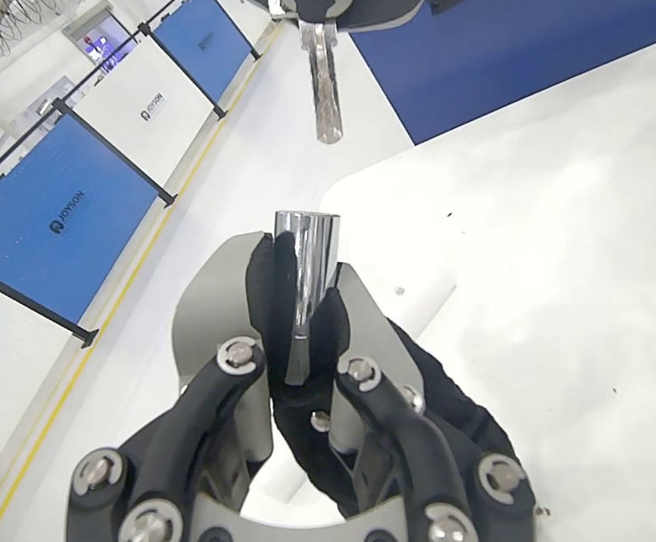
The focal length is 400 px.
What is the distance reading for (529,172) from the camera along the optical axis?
1.598 feet

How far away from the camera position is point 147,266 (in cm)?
294.5

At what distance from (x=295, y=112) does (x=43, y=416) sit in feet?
9.14

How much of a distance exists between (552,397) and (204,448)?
1.095 feet

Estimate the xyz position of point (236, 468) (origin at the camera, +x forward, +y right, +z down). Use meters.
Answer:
(0.083, -0.020, 0.043)

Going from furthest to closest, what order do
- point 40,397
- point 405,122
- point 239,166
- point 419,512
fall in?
1. point 239,166
2. point 40,397
3. point 405,122
4. point 419,512

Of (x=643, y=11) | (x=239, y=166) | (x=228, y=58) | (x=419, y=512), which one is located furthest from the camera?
(x=228, y=58)

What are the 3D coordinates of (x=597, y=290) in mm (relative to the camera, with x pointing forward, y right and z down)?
(357, 239, 17)

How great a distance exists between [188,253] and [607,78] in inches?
97.09

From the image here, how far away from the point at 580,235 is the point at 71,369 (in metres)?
3.08

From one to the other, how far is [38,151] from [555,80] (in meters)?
3.25

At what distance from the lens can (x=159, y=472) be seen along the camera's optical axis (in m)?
0.06

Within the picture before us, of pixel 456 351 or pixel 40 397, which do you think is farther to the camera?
pixel 40 397

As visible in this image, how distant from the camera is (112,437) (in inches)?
71.16

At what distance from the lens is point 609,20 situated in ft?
1.72

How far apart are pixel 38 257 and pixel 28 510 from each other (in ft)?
5.17

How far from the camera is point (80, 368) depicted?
8.268 ft

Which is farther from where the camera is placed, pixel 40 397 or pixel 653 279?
pixel 40 397

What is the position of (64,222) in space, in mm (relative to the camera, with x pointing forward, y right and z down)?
(2732, -1935, -360)

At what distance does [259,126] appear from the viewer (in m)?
3.31

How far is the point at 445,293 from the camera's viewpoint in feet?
1.44

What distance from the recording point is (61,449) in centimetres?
203.2

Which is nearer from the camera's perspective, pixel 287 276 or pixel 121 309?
pixel 287 276
